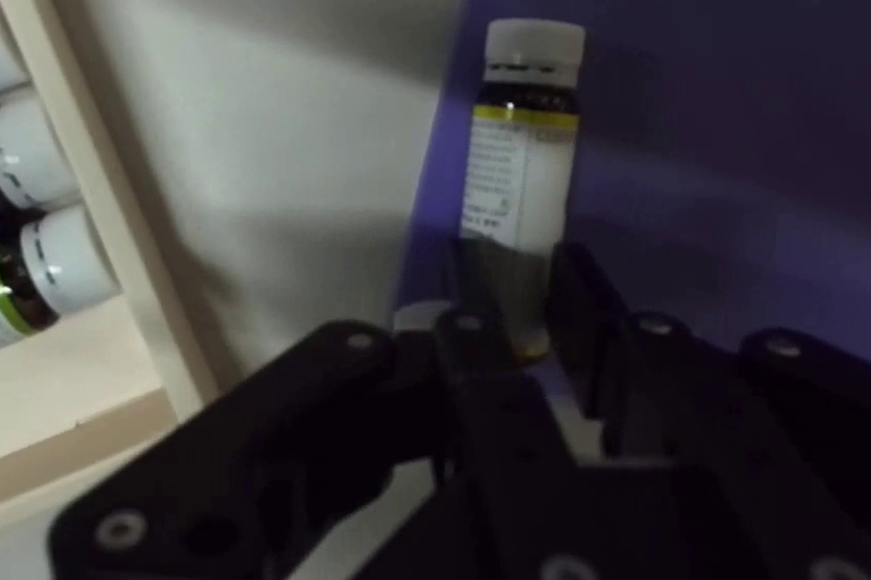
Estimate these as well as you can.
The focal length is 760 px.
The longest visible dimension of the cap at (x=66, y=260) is 2.1 centimetres.
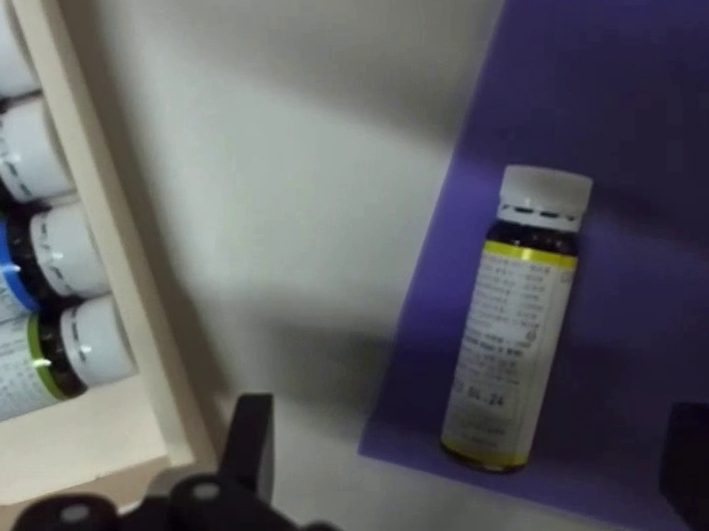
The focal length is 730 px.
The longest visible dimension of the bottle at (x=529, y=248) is 7.8 centimetres.
